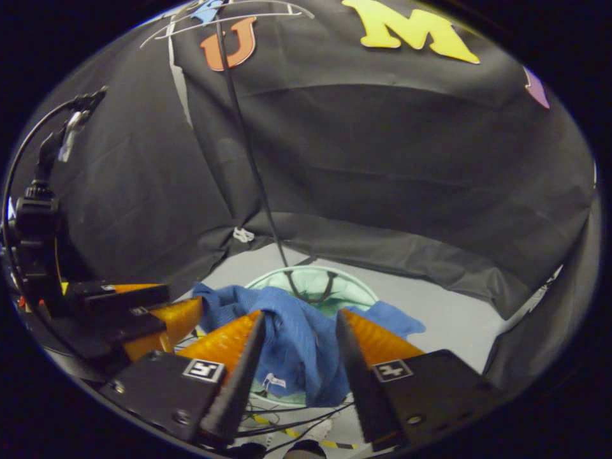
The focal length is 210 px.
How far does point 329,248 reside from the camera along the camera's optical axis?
86.3cm

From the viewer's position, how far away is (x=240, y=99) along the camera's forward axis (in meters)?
0.574

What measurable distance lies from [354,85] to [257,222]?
2.634 feet

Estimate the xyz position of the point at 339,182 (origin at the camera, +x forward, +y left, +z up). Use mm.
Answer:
(686, -117, 185)

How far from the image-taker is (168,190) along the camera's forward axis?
0.791 meters

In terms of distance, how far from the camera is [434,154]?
0.464 metres

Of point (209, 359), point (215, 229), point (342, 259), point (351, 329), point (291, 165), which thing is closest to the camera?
point (209, 359)

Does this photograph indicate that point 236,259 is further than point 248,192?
Yes

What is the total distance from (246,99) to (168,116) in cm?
42.2

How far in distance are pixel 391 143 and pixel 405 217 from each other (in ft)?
0.991

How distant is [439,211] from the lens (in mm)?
589

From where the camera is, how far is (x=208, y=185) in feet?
3.004

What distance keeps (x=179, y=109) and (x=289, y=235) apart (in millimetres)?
893

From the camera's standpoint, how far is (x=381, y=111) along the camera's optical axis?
0.444 m

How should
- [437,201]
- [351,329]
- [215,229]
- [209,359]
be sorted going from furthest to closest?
[215,229], [437,201], [351,329], [209,359]

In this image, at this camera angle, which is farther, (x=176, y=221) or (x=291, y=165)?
(x=176, y=221)

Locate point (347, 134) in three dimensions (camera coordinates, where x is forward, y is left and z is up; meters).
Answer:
(0.544, -0.125, 0.326)

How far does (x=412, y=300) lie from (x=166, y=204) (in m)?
1.223

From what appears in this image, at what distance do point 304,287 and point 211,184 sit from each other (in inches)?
30.98

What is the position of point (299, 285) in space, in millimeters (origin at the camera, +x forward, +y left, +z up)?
(451, 15, -147)

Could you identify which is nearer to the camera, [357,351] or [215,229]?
[357,351]

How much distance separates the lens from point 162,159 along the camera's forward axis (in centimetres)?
71.1

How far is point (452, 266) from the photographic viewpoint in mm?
697
